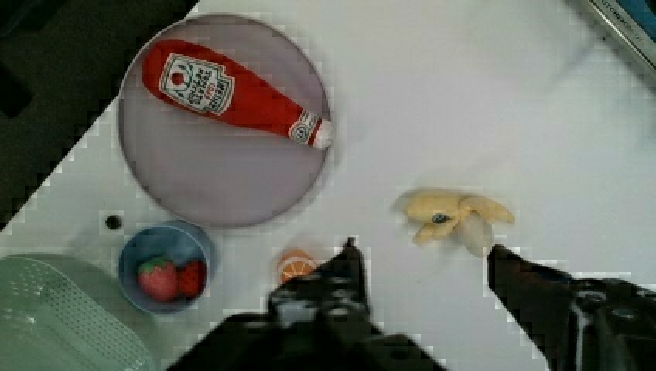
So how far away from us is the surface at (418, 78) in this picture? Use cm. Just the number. 59
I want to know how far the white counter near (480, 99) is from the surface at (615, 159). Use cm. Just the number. 18
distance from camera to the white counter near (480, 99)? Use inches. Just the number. 23
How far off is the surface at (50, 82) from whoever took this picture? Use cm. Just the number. 119
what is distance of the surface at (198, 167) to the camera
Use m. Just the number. 0.58
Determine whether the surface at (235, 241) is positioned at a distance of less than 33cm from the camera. no
